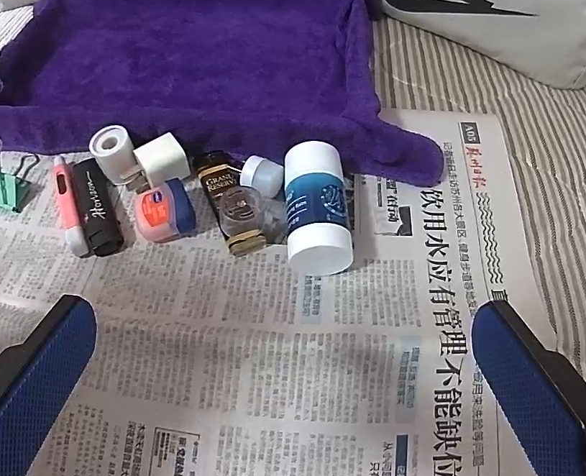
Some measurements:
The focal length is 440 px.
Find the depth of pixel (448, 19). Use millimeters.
It's roughly 354 mm from the lens.
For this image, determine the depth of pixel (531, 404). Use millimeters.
Pixel (531, 404) sits about 78 mm away.
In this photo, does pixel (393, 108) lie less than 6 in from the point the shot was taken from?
No
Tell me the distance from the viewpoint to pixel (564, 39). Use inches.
It's 12.1 in away.
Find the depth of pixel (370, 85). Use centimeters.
29.2 cm.
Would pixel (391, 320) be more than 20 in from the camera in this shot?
No
